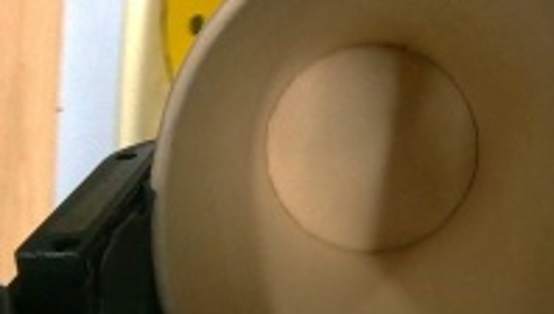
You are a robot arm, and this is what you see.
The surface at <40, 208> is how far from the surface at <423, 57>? 349 millimeters
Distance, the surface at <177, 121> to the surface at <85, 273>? 21 millimeters
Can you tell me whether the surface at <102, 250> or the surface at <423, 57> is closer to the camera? the surface at <102, 250>
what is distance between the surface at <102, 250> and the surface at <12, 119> 379 millimeters
